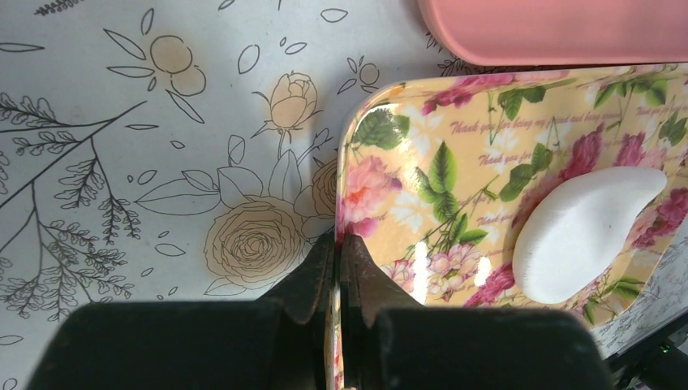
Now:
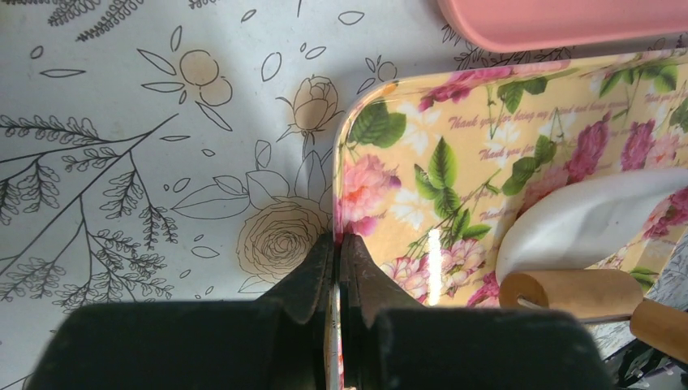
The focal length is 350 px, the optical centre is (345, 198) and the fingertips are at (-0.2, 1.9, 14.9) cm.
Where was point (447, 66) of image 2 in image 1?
[431, 72]
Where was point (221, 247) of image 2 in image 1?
[188, 245]
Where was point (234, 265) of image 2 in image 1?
[200, 265]
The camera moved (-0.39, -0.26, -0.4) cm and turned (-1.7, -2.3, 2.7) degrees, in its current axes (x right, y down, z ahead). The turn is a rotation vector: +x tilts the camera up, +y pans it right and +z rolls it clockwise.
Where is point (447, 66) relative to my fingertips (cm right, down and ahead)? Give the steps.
In image 1: (431, 72)
Lens distortion: small, but the point shifts too little to triangulate reliably
Depth ≈ 13.6 cm
Right of the camera = (x − centre x) × depth ÷ focal length = (447 − 345) × 13.6 ÷ 350 = 4.0 cm
Down from the camera = (y − centre y) × depth ÷ focal length = (66 − 198) × 13.6 ÷ 350 = -5.1 cm
From the fingertips = (right, down, depth) − fingertips = (4.0, -5.1, 13.6) − (-0.2, 1.9, 14.9) = (4.2, -7.0, -1.3) cm
Is that point where the fingertips would close? no
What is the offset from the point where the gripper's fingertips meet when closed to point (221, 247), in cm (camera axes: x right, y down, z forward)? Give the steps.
In image 1: (188, 245)
Lens distortion: small
Without the rotation = (188, 245) rotated by (1.7, 2.3, -2.7) degrees = (207, 241)
Disparity in x = 207 − 221 = -14 px
Pixels from centre = 207 − 345 = -138 px
Depth = (focal length × move right − pixels from centre × move ahead) ÷ disparity = (350 × (-0.39) − (-138) × (-0.4)) ÷ (-14) = (-136.5 − 55.2) ÷ (-14) = -191.7 ÷ (-14) = 13.7 cm
Right of the camera = (x − centre x) × depth ÷ focal length = (221 − 345) × 13.7 ÷ 350 = -4.9 cm
Down from the camera = (y − centre y) × depth ÷ focal length = (247 − 198) × 13.7 ÷ 350 = 1.9 cm
From the fingertips = (right, down, depth) − fingertips = (-4.9, 1.9, 13.7) − (-0.2, 1.9, 14.9) = (-4.7, 0.0, -1.2) cm
Is that point where the fingertips would close? maybe
